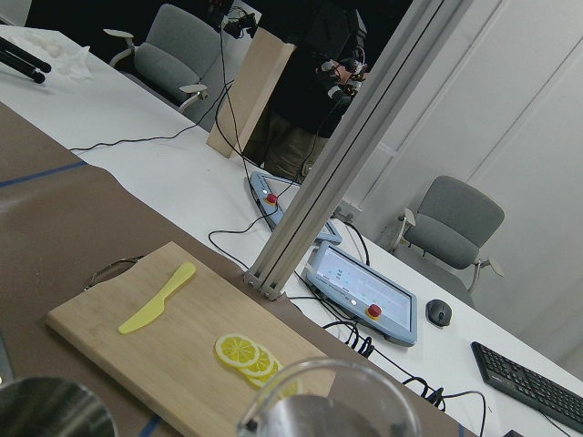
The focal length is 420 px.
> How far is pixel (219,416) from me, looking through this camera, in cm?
47.5 centimeters from the camera.
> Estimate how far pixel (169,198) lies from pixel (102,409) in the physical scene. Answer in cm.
~87.8 centimeters
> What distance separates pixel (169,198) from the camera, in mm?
1003 millimeters, roughly.
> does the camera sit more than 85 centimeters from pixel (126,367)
Nope
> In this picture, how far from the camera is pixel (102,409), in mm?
It's 162 millimeters away.
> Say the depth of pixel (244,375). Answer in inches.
The depth is 21.0 inches.
